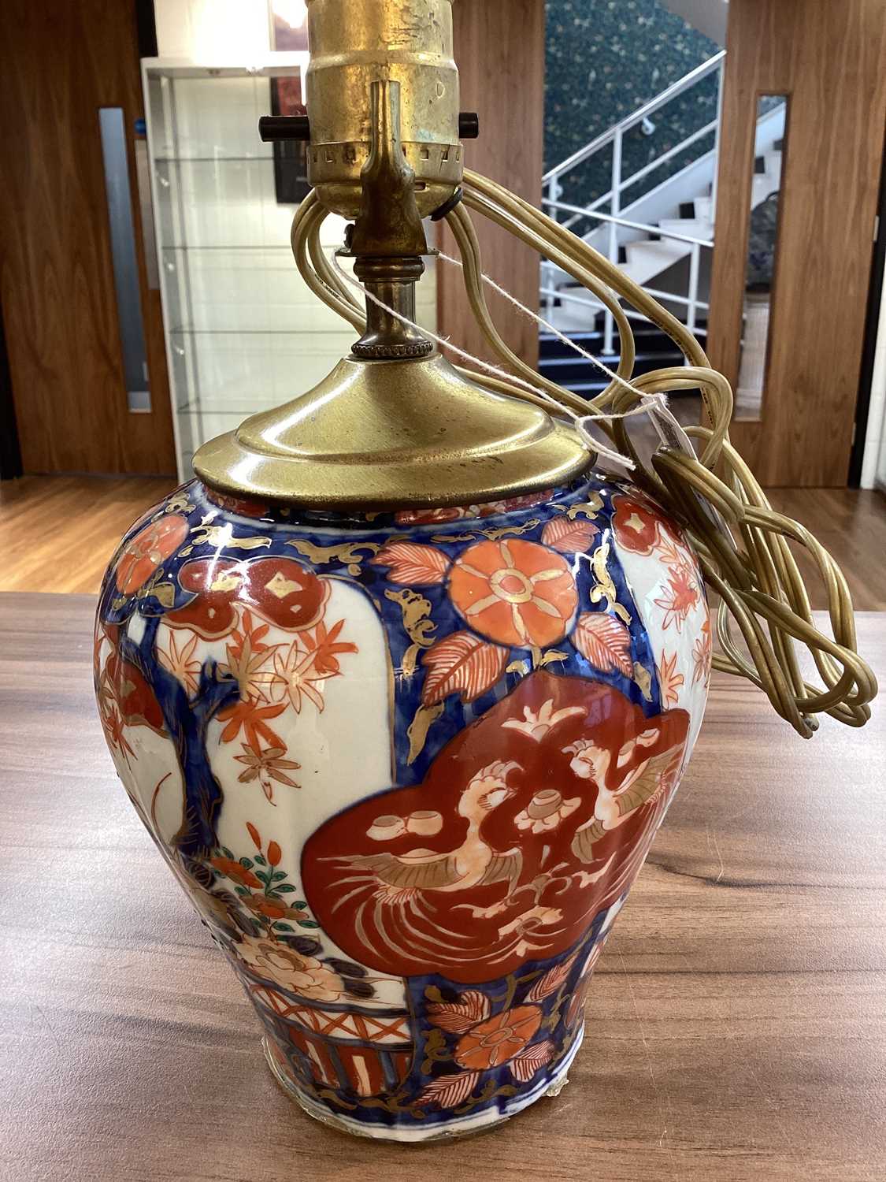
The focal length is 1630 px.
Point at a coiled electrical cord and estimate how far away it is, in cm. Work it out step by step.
Pixel: (675, 474)
Edges: (311, 195), (873, 696)
Size in the image = √((873 − 311)² + (696 − 195)²) = 753 px
Real size ≈ 21.7 cm
Depth = focal length × real size ÷ size in the image = 1630 × 21.7 ÷ 753 = 47.0 cm
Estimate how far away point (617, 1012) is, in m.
0.49
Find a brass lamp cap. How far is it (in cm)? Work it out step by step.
Pixel: (392, 442)
Edges: (198, 453), (576, 435)
Size in the image = √((576 − 198)² + (453 − 435)²) = 378 px
Real size ≈ 10.3 cm
Depth = focal length × real size ÷ size in the image = 1630 × 10.3 ÷ 378 = 44.4 cm
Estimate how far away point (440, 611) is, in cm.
43.0
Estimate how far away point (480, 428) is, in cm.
44.5
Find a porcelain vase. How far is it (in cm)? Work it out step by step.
Pixel: (406, 772)
Edges: (383, 517), (439, 1136)
Size in the image = √((439 − 383)² + (1136 − 517)²) = 622 px
Real size ≈ 16.7 cm
Depth = focal length × real size ÷ size in the image = 1630 × 16.7 ÷ 622 = 43.8 cm
